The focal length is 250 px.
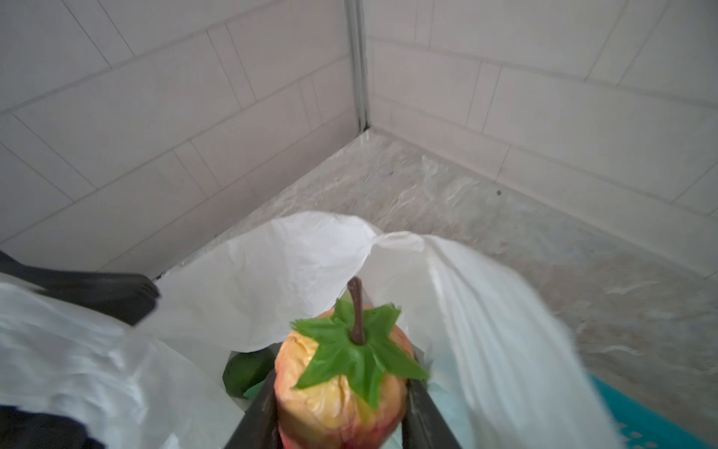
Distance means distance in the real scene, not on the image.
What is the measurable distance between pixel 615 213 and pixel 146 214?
0.873 m

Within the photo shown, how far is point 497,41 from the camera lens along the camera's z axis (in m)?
0.391

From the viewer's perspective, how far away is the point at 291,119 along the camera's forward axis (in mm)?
649

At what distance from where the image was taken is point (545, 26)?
34.7 cm

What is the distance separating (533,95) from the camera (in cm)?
40.2

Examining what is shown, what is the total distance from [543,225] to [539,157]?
0.384 feet

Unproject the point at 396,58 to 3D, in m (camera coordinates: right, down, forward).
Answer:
(0.102, -0.352, 0.526)

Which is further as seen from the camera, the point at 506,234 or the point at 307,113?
the point at 307,113

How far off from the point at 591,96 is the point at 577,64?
0.047 m

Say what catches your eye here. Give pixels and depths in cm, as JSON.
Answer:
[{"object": "red-yellow fruit", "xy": [334, 373], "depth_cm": 7.3}]

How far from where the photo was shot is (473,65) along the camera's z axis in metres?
0.436

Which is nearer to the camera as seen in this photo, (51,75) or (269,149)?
(51,75)

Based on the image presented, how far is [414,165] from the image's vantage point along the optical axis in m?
0.632

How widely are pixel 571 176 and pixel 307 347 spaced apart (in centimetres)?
54.5

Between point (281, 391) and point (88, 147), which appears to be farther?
point (88, 147)

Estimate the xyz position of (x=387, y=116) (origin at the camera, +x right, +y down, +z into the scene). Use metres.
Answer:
(0.099, -0.283, 0.627)

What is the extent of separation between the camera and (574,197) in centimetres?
44.8

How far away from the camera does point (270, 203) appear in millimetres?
625
